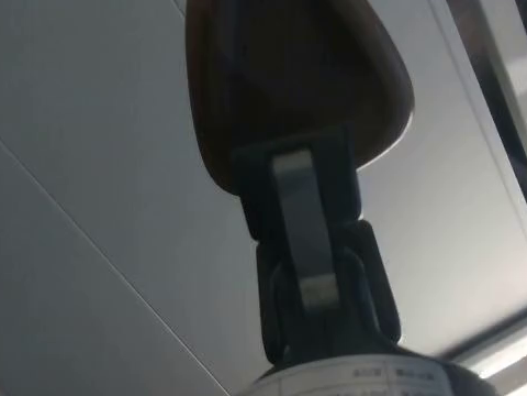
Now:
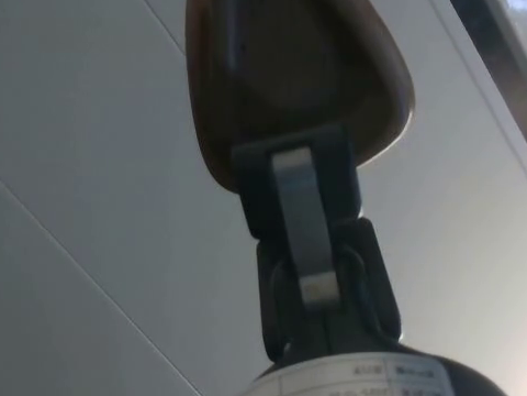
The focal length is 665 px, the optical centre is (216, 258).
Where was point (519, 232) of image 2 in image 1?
[455, 147]
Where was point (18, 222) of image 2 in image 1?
out of view
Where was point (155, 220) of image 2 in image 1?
[105, 122]
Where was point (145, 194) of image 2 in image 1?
[95, 94]
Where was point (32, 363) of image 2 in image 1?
out of view
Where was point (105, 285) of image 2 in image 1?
[52, 188]
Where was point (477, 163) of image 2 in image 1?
[423, 77]
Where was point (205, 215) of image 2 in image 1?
[157, 119]
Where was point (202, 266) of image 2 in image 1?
[152, 172]
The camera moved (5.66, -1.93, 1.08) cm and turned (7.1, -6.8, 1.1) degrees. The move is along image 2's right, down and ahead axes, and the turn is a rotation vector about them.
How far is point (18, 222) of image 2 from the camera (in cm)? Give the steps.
Match in image 1: out of view, so can't triangulate
Estimated depth ≈ 123.2 cm
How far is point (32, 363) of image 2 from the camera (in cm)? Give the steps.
Match in image 1: out of view, so can't triangulate
Estimated depth ≈ 137.3 cm
